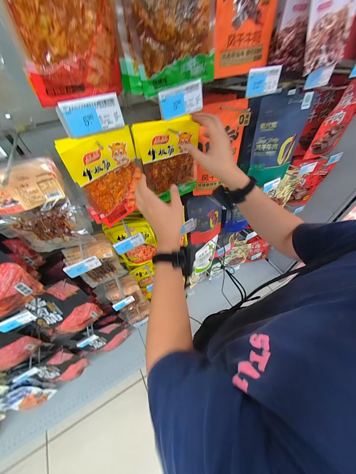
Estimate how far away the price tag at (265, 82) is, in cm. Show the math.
Opposite edges: (247, 82), (278, 82)
Physical span ≈ 6.6 cm
Apparent span = 278 − 247 = 31 px
Focal length ≈ 170 px
Depth = focal length × physical span ÷ apparent span = 170 × 6.6 ÷ 31 = 36.2 cm
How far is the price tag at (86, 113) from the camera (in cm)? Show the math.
Opposite edges: (61, 122), (120, 108)
Physical span ≈ 9.0 cm
Apparent span = √((120 − 61)² + (122 − 108)²) = 61 px
Depth = focal length × physical span ÷ apparent span = 170 × 9.0 ÷ 61 = 25.1 cm
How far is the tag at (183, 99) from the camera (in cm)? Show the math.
Opposite edges: (159, 107), (202, 93)
Physical span ≈ 7.9 cm
Apparent span = √((202 − 159)² + (107 − 93)²) = 45 px
Depth = focal length × physical span ÷ apparent span = 170 × 7.9 ÷ 45 = 29.8 cm
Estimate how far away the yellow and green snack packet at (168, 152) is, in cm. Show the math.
Opposite edges: (165, 120), (165, 201)
Physical span ≈ 21.7 cm
Apparent span = 201 − 120 = 81 px
Depth = focal length × physical span ÷ apparent span = 170 × 21.7 ÷ 81 = 45.5 cm
